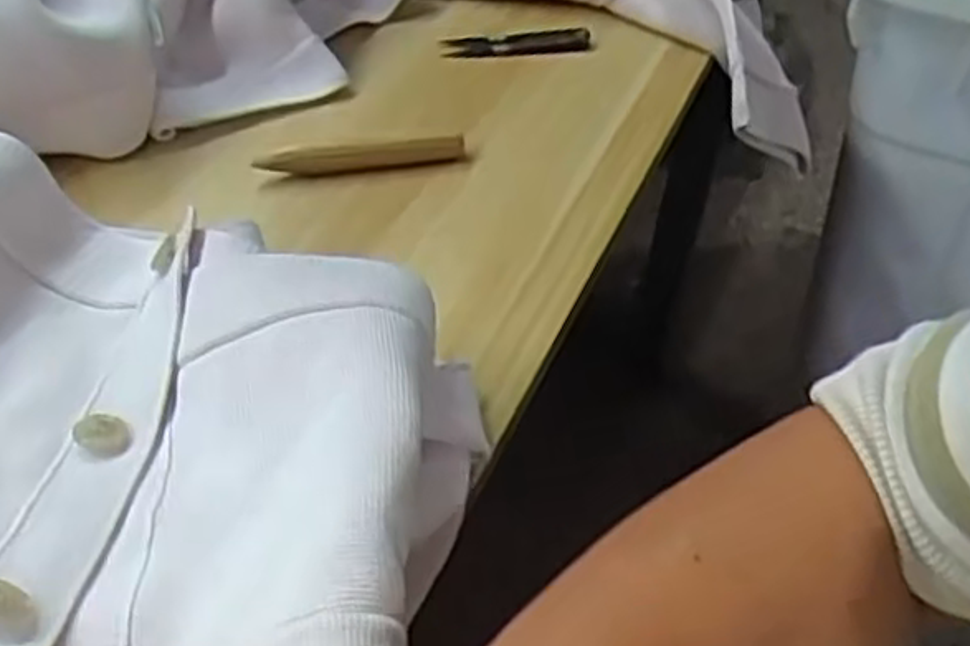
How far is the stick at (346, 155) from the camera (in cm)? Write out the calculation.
Edges: (252, 166), (466, 148)
Physical size ≈ 12.3 cm
Size in pixels = √((466 - 252)² + (166 - 148)²) = 215 px
Focal length ≈ 1080 px
Distance from the camera = focal length · physical size / size in pixels = 1080 · 12.3 / 215 = 61.8 cm
